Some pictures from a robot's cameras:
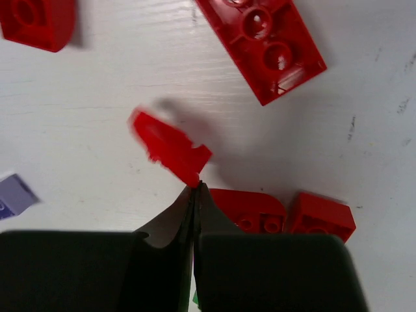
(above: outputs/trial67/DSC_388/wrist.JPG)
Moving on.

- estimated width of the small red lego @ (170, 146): 21 millimeters
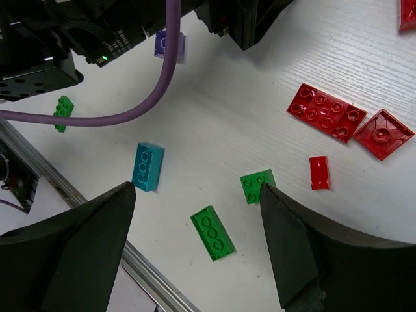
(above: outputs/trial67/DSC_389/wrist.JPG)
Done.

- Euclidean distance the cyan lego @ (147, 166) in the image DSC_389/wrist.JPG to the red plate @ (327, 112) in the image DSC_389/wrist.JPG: 237 millimeters
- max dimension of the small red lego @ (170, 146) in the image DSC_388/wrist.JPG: 44 millimeters
